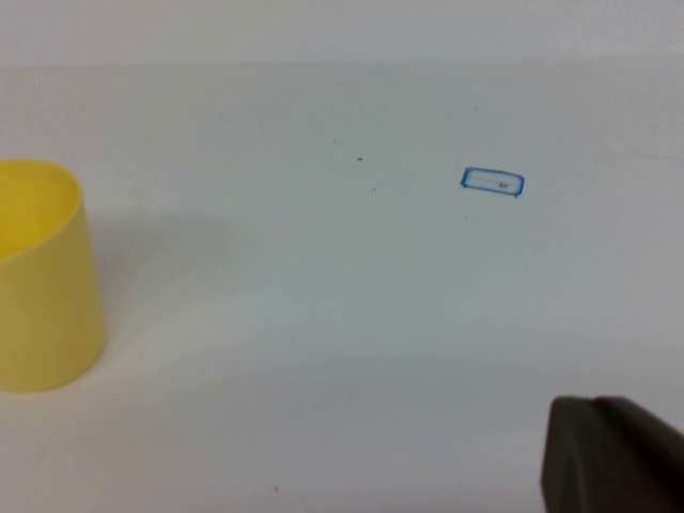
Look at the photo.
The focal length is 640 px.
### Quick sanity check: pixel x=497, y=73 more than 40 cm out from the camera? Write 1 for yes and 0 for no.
1

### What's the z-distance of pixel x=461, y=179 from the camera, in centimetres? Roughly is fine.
About 40 cm.

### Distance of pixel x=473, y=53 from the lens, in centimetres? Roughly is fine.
About 53 cm.

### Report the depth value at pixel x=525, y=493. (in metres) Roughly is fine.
About 0.25 m.

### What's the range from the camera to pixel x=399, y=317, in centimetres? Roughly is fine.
About 31 cm.

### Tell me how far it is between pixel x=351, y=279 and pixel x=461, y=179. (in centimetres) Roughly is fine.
About 11 cm.

